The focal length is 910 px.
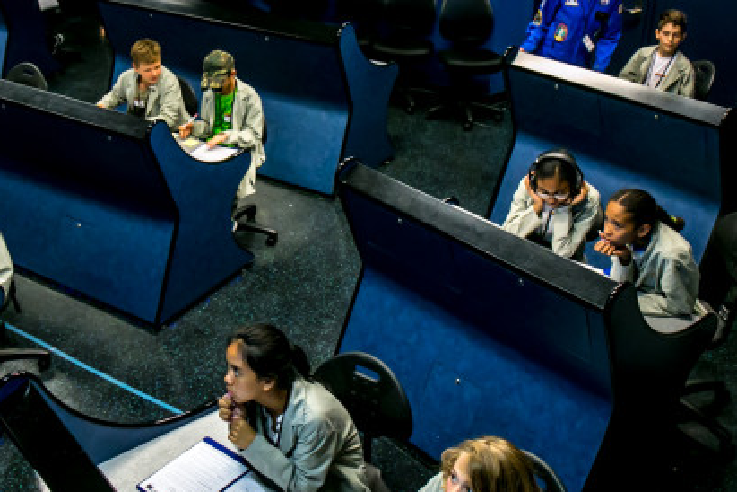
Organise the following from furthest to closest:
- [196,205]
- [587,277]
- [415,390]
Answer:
[196,205], [415,390], [587,277]

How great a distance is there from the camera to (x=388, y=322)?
463cm

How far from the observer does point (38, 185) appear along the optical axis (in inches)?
221

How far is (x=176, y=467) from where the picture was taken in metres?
3.24

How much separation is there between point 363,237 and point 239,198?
1.57 m

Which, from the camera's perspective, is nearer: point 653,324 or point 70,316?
point 653,324

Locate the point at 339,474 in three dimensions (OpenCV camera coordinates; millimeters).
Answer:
(-108, 811, 3341)

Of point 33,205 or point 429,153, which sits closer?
point 33,205

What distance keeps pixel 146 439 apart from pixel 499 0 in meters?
6.08

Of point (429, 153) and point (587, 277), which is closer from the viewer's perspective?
point (587, 277)

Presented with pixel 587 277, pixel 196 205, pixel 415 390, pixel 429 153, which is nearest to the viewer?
pixel 587 277

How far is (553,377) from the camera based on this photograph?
4.06 meters

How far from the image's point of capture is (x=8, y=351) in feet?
15.8

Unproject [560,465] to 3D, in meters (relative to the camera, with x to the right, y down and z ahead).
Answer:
(0.80, 0.92, 4.07)

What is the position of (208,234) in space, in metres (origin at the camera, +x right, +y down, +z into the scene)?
(-0.98, -0.07, 5.55)

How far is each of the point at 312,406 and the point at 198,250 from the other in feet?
8.16

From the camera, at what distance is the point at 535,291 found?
374 centimetres

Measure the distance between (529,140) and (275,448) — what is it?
334cm

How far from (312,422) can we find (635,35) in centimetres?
626

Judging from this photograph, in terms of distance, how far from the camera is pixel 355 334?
4.77m

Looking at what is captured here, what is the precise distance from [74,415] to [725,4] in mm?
6535

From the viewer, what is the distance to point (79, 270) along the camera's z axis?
5.59 metres

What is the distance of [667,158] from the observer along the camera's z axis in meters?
5.23
